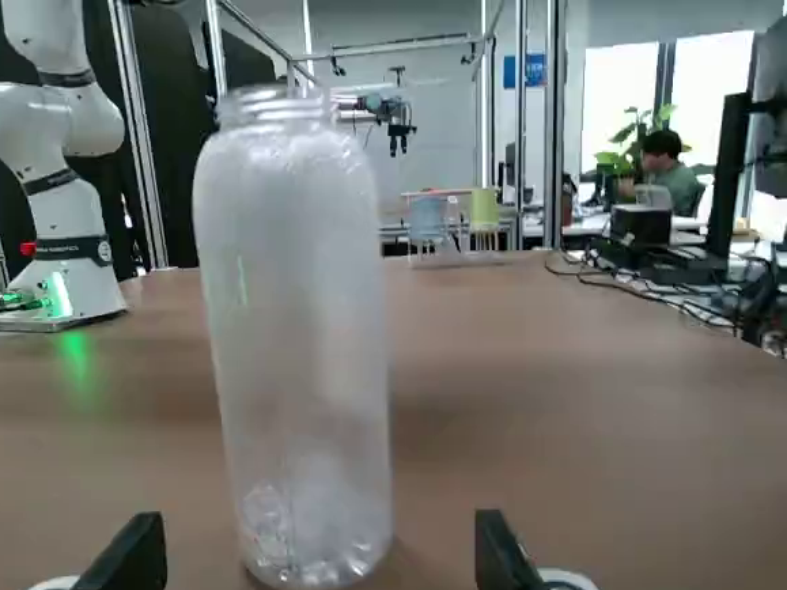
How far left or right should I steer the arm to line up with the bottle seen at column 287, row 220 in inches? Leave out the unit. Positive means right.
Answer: -0.8
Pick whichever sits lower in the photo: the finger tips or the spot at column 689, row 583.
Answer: the spot at column 689, row 583
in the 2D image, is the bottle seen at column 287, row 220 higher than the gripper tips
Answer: yes
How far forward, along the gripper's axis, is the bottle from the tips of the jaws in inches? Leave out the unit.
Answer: 3.1
